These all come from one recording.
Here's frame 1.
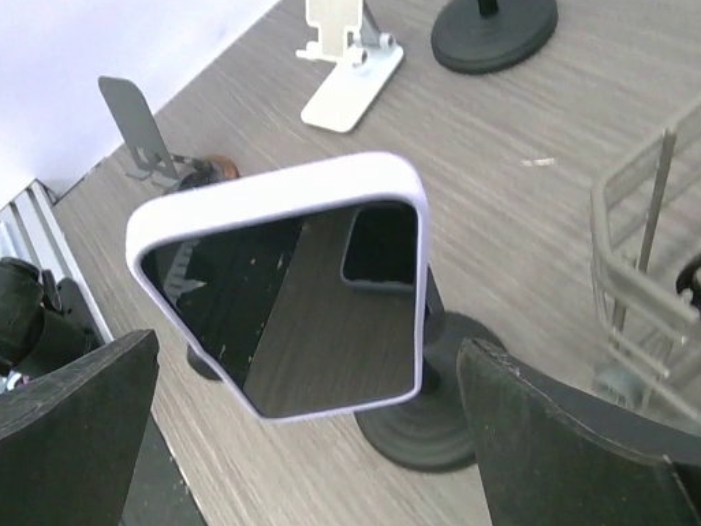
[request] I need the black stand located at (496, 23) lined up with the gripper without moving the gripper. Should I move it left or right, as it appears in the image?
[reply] left
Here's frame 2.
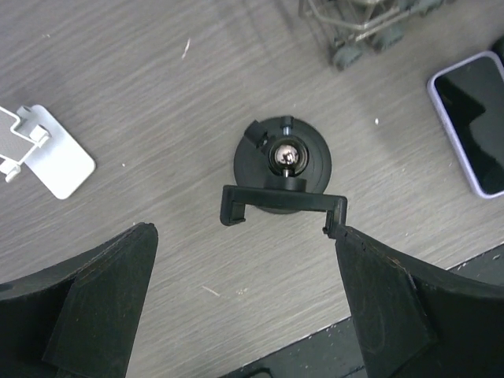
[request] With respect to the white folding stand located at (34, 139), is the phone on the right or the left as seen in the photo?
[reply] right
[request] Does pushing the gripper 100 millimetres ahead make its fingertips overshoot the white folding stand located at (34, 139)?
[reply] No.
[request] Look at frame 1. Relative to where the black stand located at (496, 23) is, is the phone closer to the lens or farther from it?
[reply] closer
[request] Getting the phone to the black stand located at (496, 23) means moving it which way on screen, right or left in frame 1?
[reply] right
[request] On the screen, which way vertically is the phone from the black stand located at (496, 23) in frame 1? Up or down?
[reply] down
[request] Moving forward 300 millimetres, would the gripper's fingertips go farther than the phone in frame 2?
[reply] Yes.
